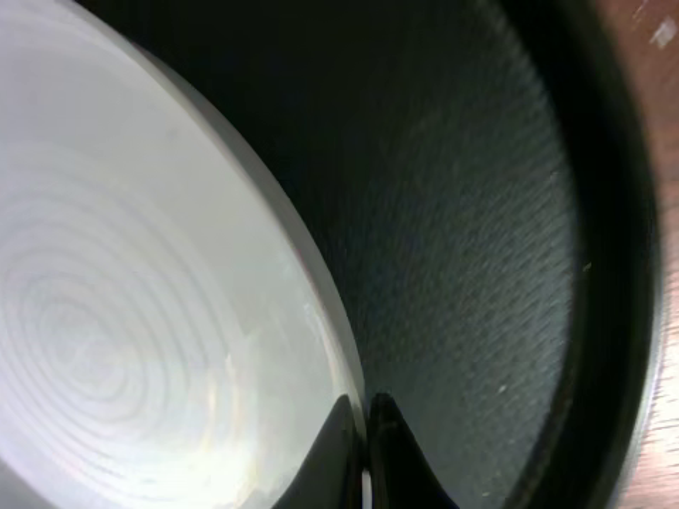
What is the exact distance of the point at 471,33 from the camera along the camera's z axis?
145 millimetres

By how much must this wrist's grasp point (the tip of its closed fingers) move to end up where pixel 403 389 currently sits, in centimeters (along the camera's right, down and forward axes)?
(1.8, 1.5, 6.9)

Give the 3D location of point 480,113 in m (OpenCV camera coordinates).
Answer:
(0.046, -0.046, 0.148)

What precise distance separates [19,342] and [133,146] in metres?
0.075

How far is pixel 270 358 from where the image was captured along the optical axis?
125 mm

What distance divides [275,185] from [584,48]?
0.356ft

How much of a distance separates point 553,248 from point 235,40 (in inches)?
5.00

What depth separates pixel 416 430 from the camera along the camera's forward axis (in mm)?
166

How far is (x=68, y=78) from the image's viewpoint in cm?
12.2

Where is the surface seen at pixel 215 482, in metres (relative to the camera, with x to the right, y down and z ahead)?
(-0.037, 0.068, 0.139)

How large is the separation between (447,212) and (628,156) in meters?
0.061

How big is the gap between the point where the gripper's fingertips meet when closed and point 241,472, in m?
0.060

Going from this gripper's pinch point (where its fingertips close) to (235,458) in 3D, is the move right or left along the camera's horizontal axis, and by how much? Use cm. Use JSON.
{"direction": "left", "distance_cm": 3.5}

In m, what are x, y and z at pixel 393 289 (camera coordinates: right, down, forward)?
(0.019, 0.012, 0.160)

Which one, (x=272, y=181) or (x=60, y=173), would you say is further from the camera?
(x=272, y=181)

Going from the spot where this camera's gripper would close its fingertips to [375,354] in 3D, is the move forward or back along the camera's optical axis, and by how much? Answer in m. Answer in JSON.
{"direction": "forward", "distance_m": 0.068}

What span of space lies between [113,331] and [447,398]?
112 mm

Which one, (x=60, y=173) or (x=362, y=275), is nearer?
(x=60, y=173)

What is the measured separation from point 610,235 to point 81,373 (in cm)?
17.4

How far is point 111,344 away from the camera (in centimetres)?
14.0

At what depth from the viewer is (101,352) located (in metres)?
0.141

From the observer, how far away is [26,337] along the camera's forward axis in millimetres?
146

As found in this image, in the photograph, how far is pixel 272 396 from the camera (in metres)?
0.127

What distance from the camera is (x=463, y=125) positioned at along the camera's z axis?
0.149 metres

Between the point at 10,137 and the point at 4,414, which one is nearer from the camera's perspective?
the point at 10,137
